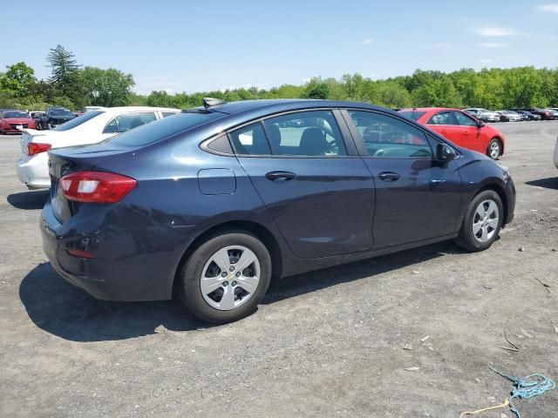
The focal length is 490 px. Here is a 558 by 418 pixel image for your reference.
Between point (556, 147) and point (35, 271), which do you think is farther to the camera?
point (556, 147)

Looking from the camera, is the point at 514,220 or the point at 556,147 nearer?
the point at 514,220

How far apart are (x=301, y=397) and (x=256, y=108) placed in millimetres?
2267

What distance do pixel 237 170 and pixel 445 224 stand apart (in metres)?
2.43

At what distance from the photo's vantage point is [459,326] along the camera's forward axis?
369cm

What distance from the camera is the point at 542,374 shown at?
9.93 feet

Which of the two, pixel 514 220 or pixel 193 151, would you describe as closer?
pixel 193 151

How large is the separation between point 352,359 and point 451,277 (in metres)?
1.90

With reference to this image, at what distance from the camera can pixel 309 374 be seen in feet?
10.00

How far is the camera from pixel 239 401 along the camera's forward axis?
110 inches

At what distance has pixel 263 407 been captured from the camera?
272 centimetres

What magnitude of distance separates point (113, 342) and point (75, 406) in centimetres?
75

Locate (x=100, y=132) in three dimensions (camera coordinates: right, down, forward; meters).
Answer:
(-2.95, -1.26, 8.16)

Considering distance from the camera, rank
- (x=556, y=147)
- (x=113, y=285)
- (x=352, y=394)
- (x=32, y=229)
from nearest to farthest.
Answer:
1. (x=352, y=394)
2. (x=113, y=285)
3. (x=32, y=229)
4. (x=556, y=147)

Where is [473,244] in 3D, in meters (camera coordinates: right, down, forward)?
(2.09, 0.38, 5.30)

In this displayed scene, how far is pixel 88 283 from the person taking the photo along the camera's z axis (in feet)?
11.0

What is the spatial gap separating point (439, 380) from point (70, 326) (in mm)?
2630

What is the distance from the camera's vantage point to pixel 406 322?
375 cm

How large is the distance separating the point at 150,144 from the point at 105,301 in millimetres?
1476

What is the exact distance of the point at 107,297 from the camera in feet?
11.2

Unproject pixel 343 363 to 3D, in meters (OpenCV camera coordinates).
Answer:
(0.42, 0.99, 3.17)

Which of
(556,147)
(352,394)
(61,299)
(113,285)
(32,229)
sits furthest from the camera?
(556,147)

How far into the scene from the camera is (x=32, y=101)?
77000 mm
